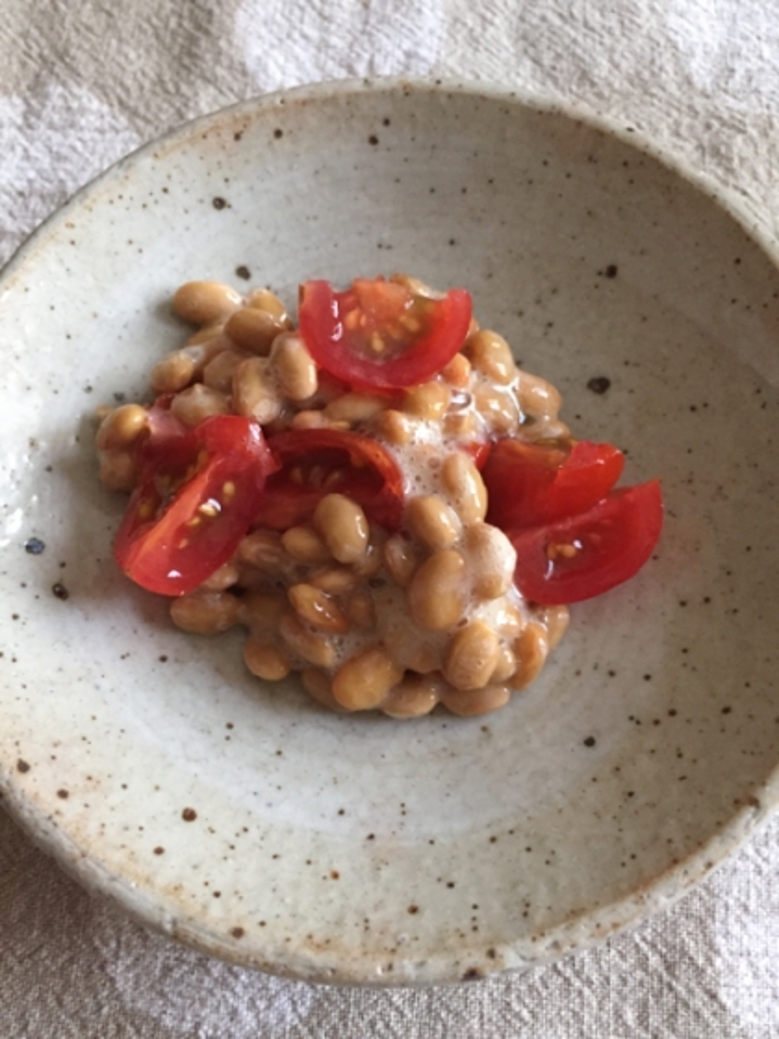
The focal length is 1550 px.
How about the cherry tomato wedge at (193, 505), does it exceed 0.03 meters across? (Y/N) N
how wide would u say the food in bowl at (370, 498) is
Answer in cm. 7.8 centimeters
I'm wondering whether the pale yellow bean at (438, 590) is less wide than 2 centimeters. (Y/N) Y
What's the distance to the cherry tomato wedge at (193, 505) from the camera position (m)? 0.220 meters
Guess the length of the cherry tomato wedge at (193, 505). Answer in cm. 2.8 centimeters
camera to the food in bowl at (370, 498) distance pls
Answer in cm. 22.1 centimeters
